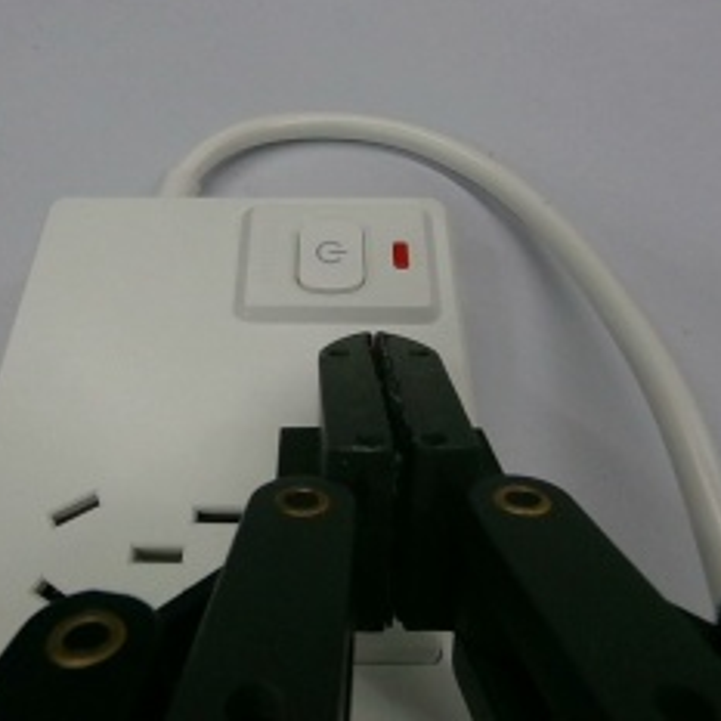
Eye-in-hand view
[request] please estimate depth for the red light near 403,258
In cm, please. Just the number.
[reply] 13.1
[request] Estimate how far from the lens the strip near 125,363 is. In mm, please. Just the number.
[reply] 120
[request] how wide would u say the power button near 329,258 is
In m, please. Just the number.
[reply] 0.013
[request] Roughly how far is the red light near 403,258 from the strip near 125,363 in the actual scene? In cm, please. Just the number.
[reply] 5.6
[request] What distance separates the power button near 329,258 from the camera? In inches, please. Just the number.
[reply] 5.1
